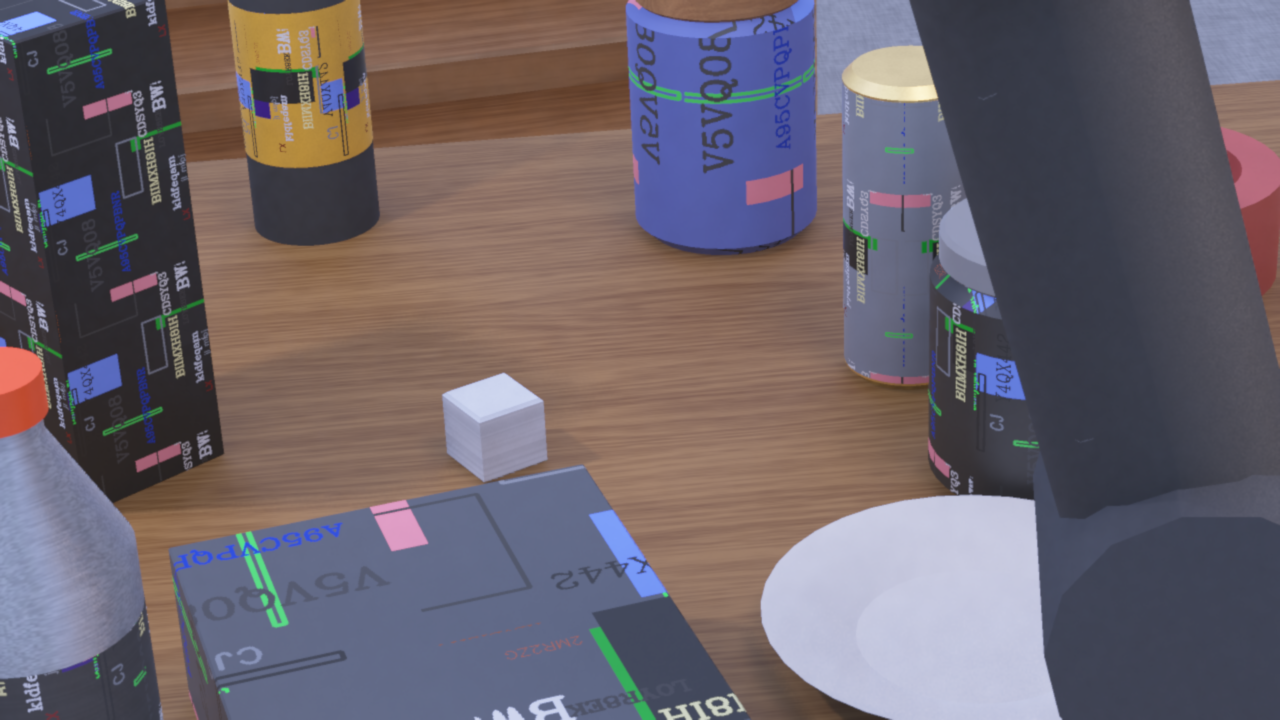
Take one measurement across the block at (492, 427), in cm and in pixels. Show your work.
True size ≈ 4.2 cm
Opposite edges: (446, 443), (543, 411)
Size in the image = sqrt((543 - 446)^2 + (443 - 411)^2) = 102 px
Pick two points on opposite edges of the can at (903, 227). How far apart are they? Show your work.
True size ≈ 14.0 cm
Opposite edges: (902, 46), (905, 389)
Size in the image = sqrt((905 - 902)^2 + (389 - 46)^2) = 343 px
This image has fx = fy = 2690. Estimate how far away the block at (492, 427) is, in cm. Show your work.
Depth = focal length * true size / size in the image = 2690 * 4.2 / 102 = 110.8 cm
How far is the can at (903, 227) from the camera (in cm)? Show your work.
Depth = focal length * true size / size in the image = 2690 * 14.0 / 343 = 109.8 cm
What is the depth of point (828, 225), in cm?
125.7
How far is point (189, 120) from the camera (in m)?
2.672
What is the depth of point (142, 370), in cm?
104.3
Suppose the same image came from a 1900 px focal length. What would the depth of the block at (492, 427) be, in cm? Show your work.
Depth = focal length * true size / size in the image = 1900 * 4.2 / 102 = 78.2 cm
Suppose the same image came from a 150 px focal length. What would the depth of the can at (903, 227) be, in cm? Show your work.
Depth = focal length * true size / size in the image = 150 * 14.0 / 343 = 6.1 cm
